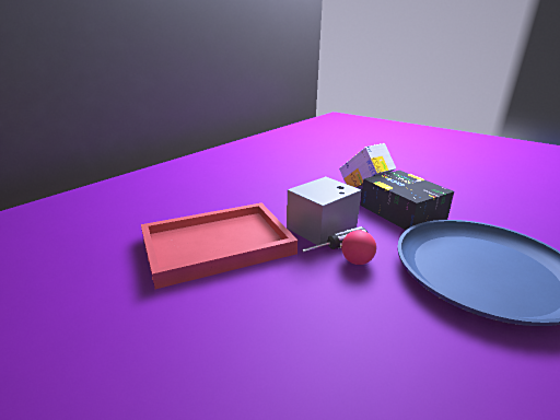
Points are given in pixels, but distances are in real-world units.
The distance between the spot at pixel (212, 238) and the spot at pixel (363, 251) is 20.0cm.
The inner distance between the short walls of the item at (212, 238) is 16.2cm.
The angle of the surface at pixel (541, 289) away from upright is 90°.
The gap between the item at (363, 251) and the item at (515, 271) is 2.7cm.
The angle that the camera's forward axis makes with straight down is 64°.
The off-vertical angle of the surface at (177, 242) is 90°.
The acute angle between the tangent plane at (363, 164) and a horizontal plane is 90°.
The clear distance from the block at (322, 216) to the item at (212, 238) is 1.7cm.
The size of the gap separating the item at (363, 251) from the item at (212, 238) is 5.6cm.
